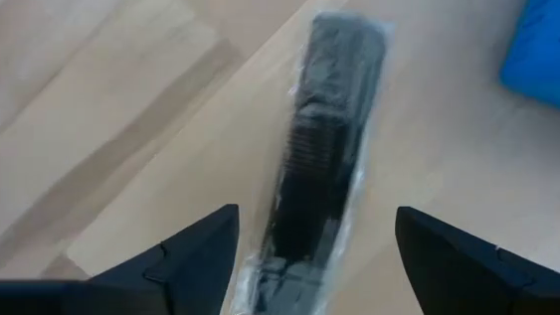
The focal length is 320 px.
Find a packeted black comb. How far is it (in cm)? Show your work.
Location: (346, 47)
Opposite edges: (285, 162), (351, 177)
Apparent size = √((351 − 285)² + (177 − 162)²) = 68 px
Physical size ≈ 2.8 cm
Depth = focal length × physical size / apparent size = 320 × 2.8 / 68 = 13.2 cm
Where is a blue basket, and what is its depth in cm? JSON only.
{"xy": [552, 69], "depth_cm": 10.4}
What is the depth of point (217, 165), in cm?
12.7
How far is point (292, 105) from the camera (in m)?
0.128
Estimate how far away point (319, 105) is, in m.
0.129
